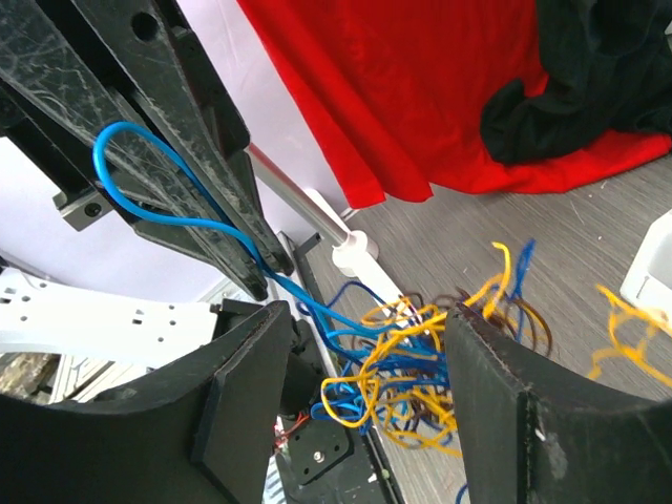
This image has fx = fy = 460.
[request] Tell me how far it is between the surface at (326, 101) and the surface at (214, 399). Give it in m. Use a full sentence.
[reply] The estimated distance from the surface at (214, 399) to the surface at (326, 101) is 0.328 meters.
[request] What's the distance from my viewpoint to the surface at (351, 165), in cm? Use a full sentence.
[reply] The surface at (351, 165) lies at roughly 40.4 centimeters from the camera.
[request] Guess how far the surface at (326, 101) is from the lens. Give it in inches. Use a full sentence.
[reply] Seen from the camera, the surface at (326, 101) lies at a depth of 14.7 inches.
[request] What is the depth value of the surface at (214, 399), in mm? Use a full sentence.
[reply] In camera coordinates, the surface at (214, 399) has a depth of 82 millimeters.
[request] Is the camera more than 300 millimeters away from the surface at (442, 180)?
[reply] Yes
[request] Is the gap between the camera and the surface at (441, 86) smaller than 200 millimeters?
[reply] No
